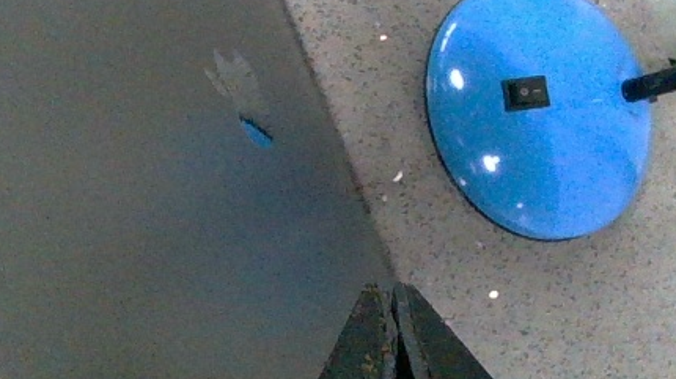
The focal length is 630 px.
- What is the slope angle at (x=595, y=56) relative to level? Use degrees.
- 8 deg.
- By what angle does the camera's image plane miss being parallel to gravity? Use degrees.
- 65 deg.
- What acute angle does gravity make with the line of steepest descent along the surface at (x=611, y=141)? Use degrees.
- 76 deg.
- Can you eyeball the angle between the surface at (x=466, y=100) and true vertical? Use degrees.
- 65 deg.
